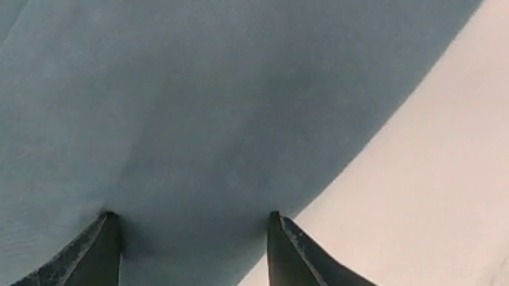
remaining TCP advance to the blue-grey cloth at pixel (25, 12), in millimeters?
Roughly 33 millimeters ahead of the tips.

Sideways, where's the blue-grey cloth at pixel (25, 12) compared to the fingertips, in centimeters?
Something like 3.9 centimeters to the left.

